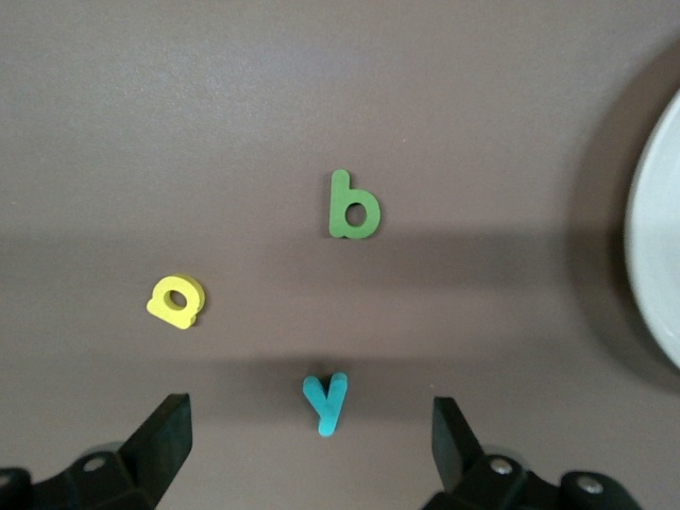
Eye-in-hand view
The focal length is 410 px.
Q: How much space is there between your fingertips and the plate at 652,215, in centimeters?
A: 17.4 centimetres.
